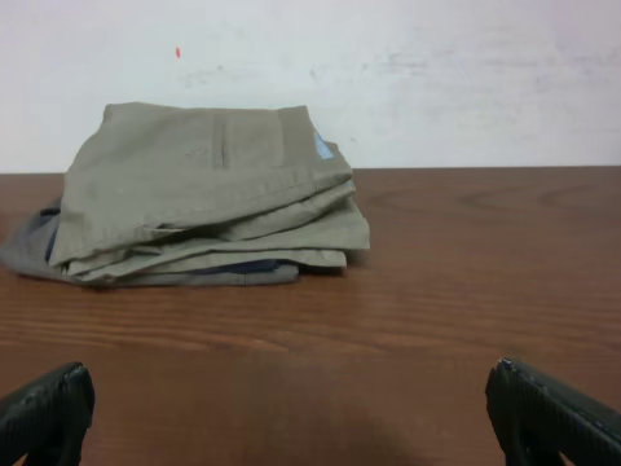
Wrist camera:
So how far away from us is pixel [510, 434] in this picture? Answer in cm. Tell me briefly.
Around 8.9 cm.
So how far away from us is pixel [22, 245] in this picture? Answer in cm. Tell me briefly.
Around 39.4 cm.
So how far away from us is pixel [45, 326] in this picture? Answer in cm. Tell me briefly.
Around 34.7 cm.
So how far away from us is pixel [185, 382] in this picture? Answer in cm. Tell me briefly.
Around 29.8 cm.
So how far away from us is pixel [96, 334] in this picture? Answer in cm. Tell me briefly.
Around 34.0 cm.
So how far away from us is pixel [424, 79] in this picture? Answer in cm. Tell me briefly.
Around 54.6 cm.
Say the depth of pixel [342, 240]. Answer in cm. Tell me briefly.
Looks like 38.0 cm.
